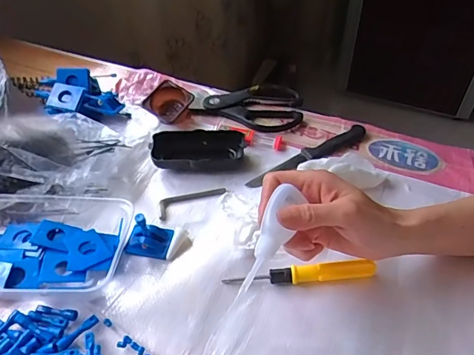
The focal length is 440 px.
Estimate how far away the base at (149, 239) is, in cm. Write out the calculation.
Edge pixels: (130, 233), (169, 246)
Real size across the line of sight: about 4.1 cm
Apparent size = sqrt((169 - 130)^2 + (246 - 233)^2) = 41 px
Depth = focal length * real size / apparent size = 440 * 4.1 / 41 = 44.0 cm
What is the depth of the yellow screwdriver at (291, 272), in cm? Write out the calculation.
Edge pixels: (221, 282), (376, 267)
Real size across the line of sight: about 14.9 cm
Apparent size = sqrt((376 - 221)^2 + (282 - 267)^2) = 156 px
Depth = focal length * real size / apparent size = 440 * 14.9 / 156 = 42.0 cm
